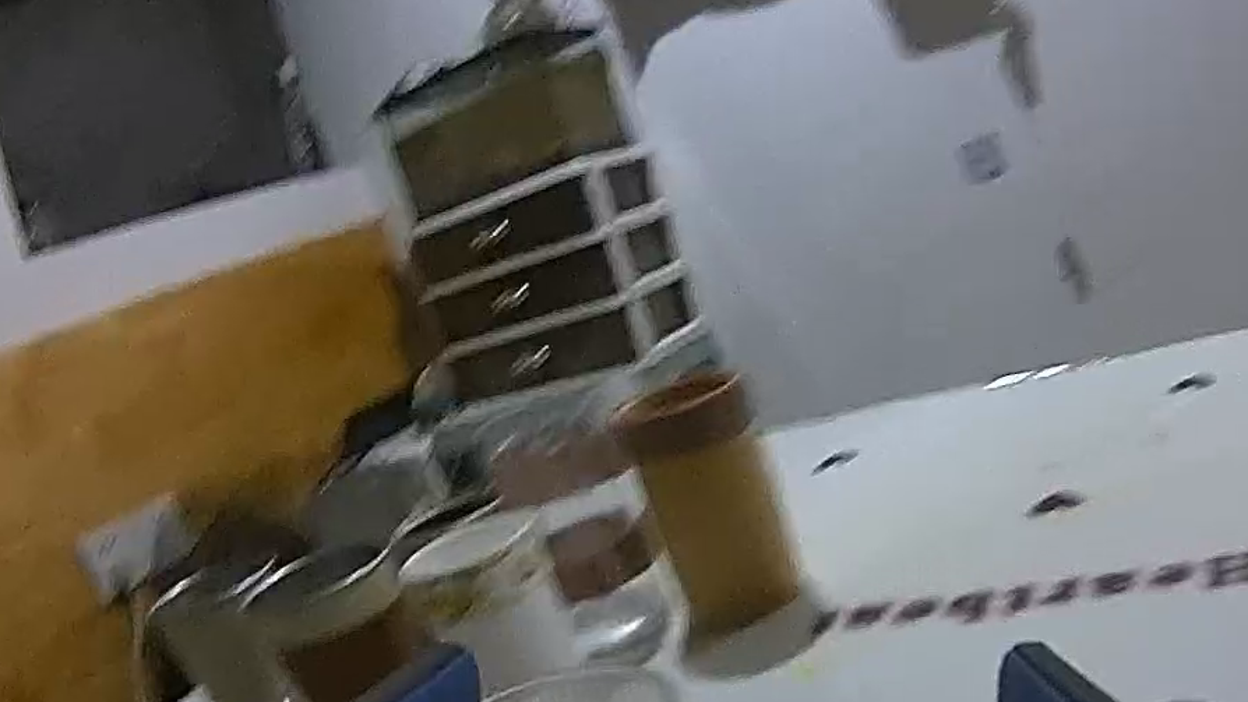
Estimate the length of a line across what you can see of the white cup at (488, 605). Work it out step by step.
Physical span ~ 6.2 cm
Edges: (425, 626), (554, 584)
Apparent span = sqrt((554 - 425)**2 + (626 - 584)**2) = 136 px
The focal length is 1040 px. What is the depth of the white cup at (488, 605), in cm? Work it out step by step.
Distance from the camera = focal length * physical span / apparent span = 1040 * 6.2 / 136 = 47.4 cm
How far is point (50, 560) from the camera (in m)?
1.12
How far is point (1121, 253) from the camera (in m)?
1.31
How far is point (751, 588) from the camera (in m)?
0.54
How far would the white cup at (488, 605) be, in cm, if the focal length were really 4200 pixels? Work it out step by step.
Distance from the camera = focal length * physical span / apparent span = 4200 * 6.2 / 136 = 191.5 cm
